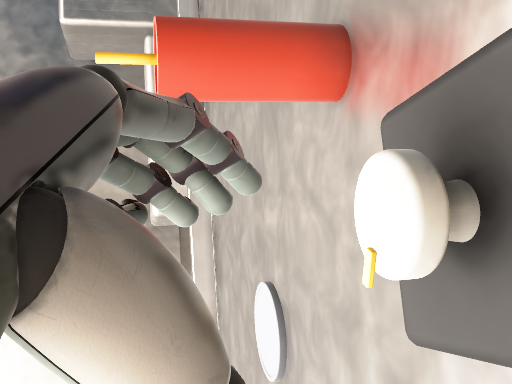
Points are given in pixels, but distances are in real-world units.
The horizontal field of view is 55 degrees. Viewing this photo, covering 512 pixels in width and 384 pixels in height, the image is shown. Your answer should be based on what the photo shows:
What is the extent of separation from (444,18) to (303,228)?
0.266m

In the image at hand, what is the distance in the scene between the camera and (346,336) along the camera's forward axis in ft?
1.273

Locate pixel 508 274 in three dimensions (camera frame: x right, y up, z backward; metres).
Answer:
(0.088, -0.029, -0.170)

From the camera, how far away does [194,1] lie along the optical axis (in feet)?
3.786

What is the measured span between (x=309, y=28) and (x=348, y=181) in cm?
11.7

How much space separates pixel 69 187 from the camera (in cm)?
8.8

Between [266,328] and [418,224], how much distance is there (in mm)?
476

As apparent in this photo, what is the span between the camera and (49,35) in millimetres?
1775

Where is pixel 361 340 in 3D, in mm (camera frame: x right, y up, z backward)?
(78, -110, -362)

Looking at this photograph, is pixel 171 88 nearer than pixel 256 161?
Yes

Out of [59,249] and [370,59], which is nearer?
[59,249]

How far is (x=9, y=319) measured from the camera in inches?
2.89

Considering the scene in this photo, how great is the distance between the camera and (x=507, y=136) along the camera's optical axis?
16.8 cm

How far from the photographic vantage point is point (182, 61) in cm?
33.2

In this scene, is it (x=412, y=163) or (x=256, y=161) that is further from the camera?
(x=256, y=161)

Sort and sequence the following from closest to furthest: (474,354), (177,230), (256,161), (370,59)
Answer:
(474,354) < (370,59) < (256,161) < (177,230)

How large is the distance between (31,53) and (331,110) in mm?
1659

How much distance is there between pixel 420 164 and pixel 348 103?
204 millimetres

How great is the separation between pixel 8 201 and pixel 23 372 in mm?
1750

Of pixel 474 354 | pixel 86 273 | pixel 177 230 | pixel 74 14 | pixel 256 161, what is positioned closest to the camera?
pixel 86 273

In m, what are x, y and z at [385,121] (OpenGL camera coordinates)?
(0.066, 0.036, -0.251)

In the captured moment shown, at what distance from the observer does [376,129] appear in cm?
32.7

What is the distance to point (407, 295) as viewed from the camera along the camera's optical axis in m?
0.236
